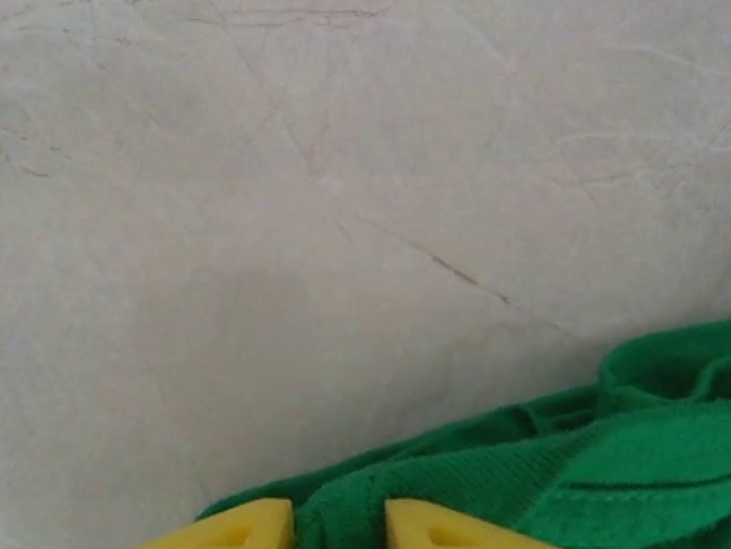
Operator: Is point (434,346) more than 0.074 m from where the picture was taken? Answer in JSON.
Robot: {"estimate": true}
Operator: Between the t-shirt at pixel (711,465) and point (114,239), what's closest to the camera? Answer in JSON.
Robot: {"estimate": "t-shirt at pixel (711,465)"}
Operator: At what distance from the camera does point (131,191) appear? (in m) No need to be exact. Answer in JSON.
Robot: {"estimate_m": 0.13}
